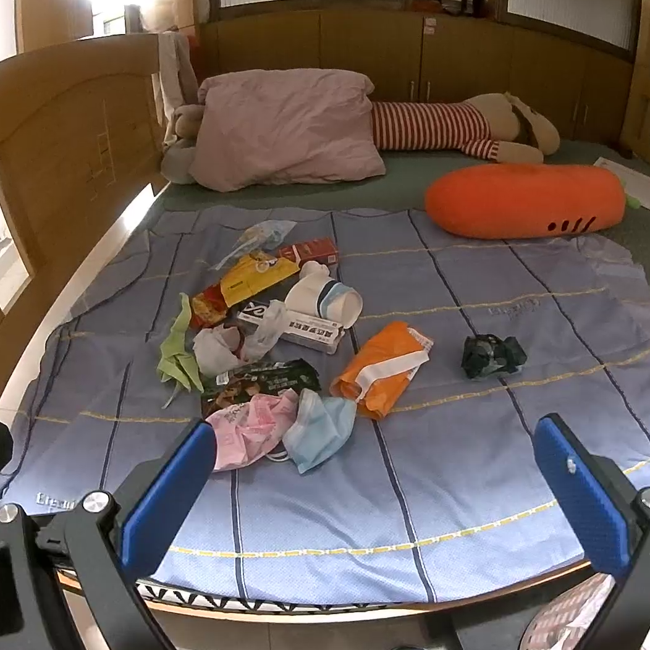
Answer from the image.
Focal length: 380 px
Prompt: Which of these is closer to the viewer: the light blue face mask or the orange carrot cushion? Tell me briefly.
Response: Going with the light blue face mask.

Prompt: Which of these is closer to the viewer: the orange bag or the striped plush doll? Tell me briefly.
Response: Going with the orange bag.

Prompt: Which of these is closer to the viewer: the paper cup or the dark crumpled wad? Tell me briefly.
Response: Going with the dark crumpled wad.

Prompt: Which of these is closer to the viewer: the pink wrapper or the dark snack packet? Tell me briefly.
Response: Going with the pink wrapper.

